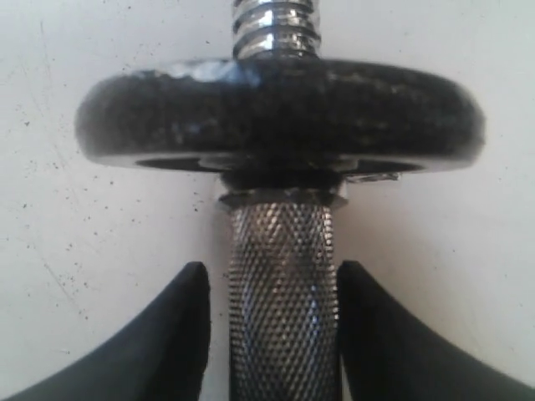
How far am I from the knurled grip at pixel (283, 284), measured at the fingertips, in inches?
1.6 in
